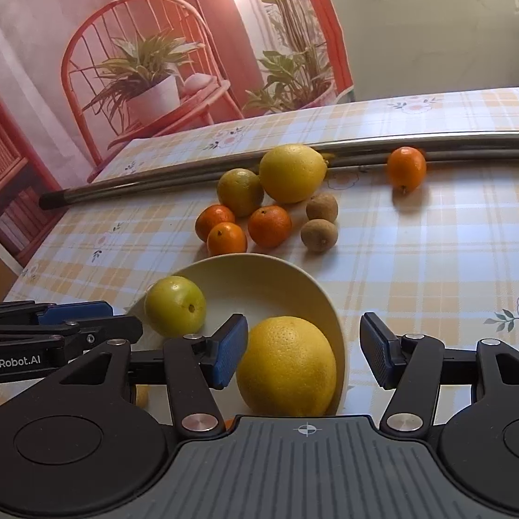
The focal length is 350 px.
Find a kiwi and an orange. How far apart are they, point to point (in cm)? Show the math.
Kiwi: pixel (317, 233), depth ~ 27.6 cm
Orange: pixel (271, 225), depth ~ 29.4 cm
Gap across the image ~ 3.9 cm
Depth gap = 29.4 - 27.6 = 1.8 cm
Total distance = sqrt(gap across the image**2 + depth gap**2) = sqrt(3.9**2 + 1.8**2) = 4.3 cm
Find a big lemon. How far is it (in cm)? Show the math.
Position in the image: (291, 170)
Edges: (259, 173), (325, 173)
Span in the image = 325 - 259 = 66 px
True span ~ 6.1 cm
Distance from the camera = focal length * true span / span in the image = 350 * 6.1 / 66 = 32.3 cm
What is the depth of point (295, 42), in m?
0.984
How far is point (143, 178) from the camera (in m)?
0.450
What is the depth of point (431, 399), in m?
0.065
